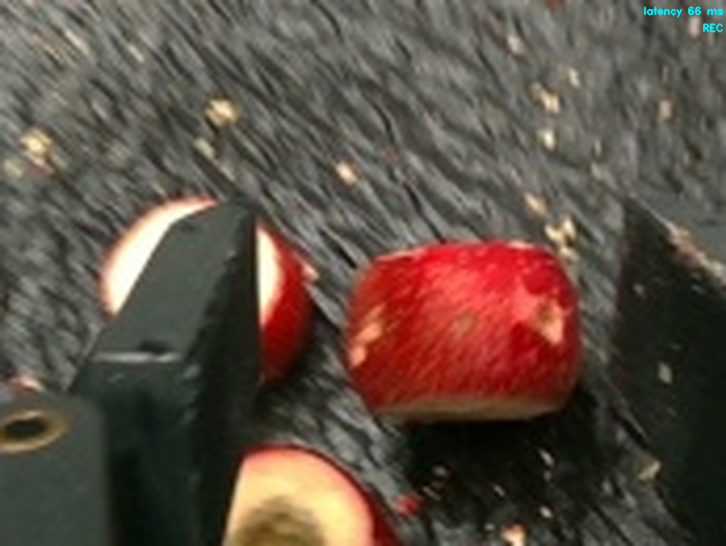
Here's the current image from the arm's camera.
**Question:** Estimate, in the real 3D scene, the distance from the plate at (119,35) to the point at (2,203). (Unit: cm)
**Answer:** 4.2 centimetres

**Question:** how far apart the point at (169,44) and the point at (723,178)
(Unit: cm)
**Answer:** 11.0 centimetres

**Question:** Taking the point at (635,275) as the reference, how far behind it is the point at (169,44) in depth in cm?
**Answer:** 8.8 centimetres

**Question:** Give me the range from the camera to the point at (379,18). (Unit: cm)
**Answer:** 17.3 centimetres

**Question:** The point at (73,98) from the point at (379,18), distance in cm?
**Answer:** 6.3 centimetres

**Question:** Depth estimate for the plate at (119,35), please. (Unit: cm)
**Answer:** 18.6 centimetres

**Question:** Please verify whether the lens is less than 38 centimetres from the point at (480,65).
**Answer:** Yes

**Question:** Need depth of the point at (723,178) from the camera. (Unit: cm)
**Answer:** 13.4 centimetres

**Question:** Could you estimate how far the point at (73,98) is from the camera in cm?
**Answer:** 18.1 centimetres

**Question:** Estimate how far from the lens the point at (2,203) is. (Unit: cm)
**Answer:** 17.2 centimetres

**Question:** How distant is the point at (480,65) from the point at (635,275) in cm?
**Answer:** 7.7 centimetres

